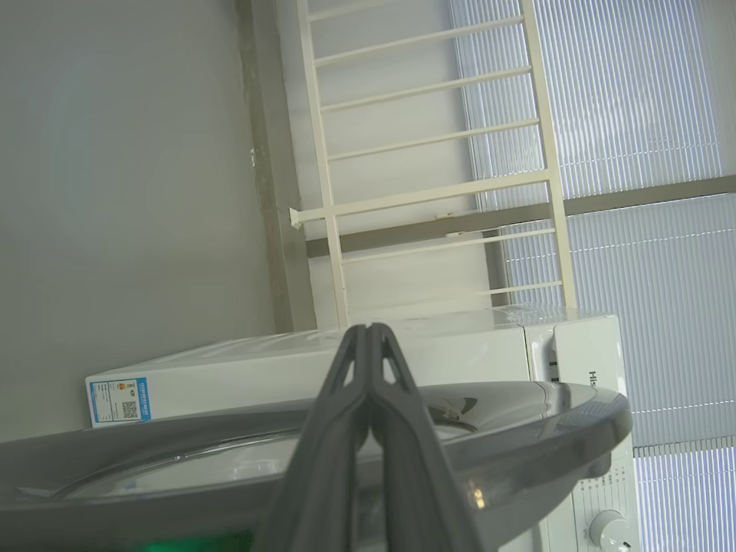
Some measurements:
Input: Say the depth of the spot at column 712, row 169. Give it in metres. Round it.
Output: The camera is 1.08 m from the spot at column 712, row 169.
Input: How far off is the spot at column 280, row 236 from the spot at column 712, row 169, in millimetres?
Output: 1347 mm
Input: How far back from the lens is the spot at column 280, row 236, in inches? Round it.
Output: The camera is 47 in from the spot at column 280, row 236.
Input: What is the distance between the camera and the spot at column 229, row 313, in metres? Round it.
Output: Close to 0.99 m.
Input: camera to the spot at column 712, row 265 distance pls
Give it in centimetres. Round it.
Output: Roughly 110 cm from the viewpoint.
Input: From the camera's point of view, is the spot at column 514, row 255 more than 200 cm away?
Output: No
